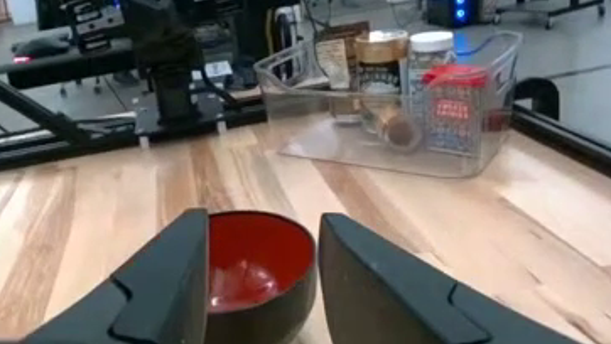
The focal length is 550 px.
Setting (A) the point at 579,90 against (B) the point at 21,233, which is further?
(A) the point at 579,90

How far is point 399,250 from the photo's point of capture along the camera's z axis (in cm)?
8.9

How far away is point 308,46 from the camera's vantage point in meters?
0.712

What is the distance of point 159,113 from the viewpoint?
746mm

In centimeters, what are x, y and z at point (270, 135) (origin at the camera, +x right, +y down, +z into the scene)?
(-4.7, -4.7, 70.9)

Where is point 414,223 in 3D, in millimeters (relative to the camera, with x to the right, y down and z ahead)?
(89, 43, 487)

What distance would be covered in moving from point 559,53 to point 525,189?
13.152 ft

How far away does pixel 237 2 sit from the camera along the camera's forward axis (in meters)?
0.570

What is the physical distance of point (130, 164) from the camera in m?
0.672

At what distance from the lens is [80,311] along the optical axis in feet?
0.205

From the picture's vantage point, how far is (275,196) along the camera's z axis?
1.821 feet

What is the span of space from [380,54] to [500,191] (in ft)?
0.665

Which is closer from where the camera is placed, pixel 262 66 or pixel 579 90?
pixel 262 66

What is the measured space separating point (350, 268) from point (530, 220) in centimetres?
42.7

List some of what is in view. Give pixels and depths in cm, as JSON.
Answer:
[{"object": "bowl", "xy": [255, 275], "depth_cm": 37.0}]

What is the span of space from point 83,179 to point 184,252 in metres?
0.613

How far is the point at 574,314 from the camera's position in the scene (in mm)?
374
